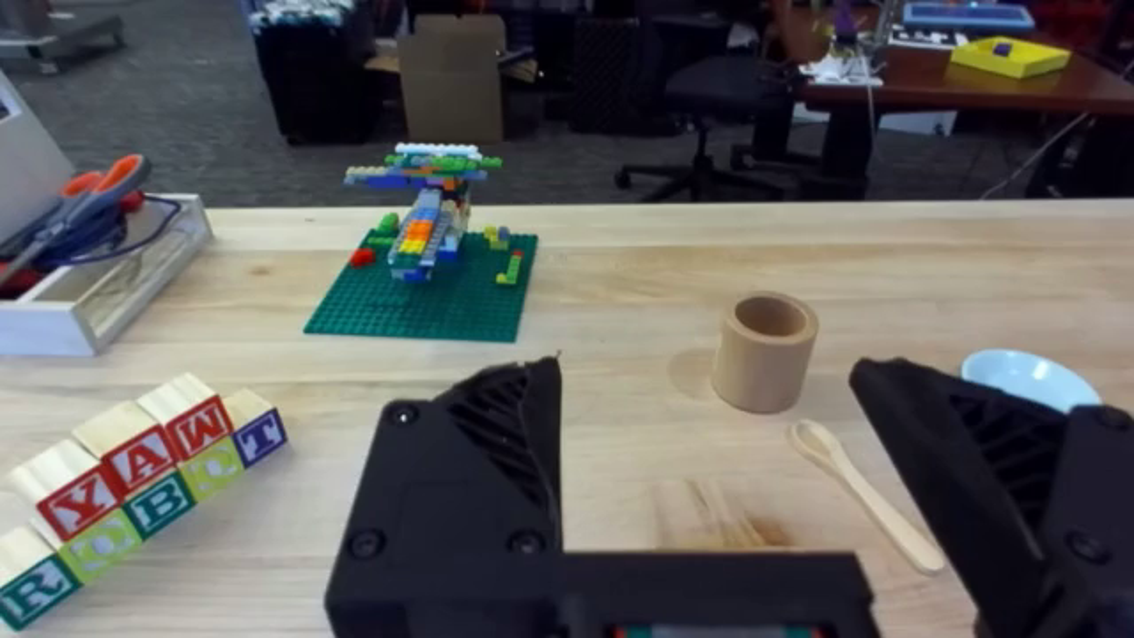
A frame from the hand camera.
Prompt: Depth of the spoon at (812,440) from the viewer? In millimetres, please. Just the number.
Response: 394

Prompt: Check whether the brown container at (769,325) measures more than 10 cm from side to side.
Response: No.

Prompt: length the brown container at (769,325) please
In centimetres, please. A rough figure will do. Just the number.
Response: 8

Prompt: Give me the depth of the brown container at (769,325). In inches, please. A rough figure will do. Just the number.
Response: 17

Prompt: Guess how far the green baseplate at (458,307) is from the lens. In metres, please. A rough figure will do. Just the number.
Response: 0.50

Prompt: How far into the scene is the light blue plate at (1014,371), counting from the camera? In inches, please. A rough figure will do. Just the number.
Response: 17

